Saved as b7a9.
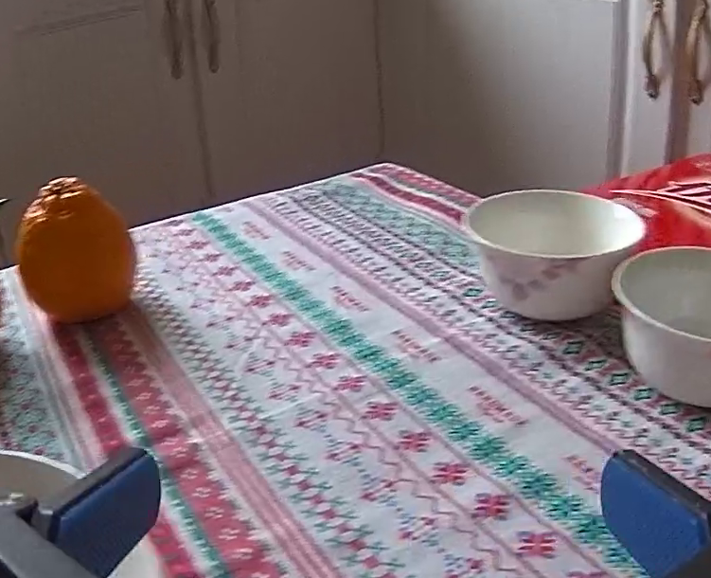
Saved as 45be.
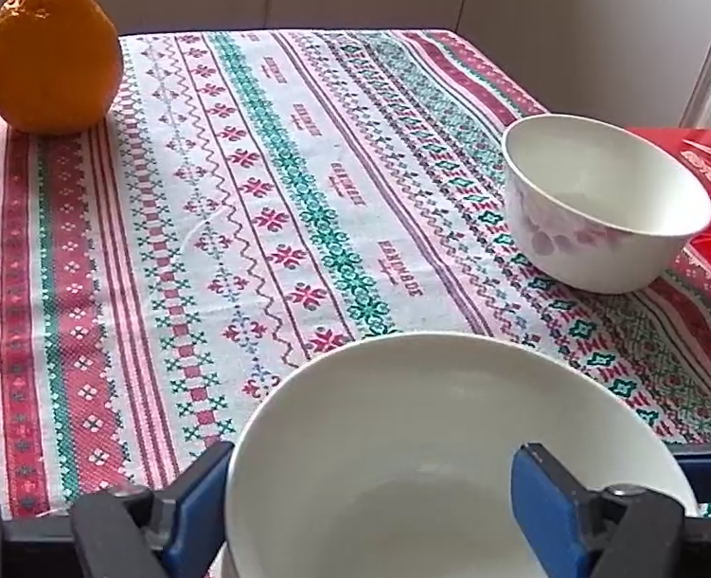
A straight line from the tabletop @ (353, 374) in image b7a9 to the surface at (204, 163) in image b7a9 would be 0.891 metres long.
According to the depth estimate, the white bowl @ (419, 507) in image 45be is 0.174 metres from the camera.
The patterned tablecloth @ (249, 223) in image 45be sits 0.344 metres from the camera.
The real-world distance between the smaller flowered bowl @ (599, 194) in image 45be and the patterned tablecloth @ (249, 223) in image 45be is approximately 0.191 metres.
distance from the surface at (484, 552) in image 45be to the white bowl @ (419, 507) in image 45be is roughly 0.021 metres
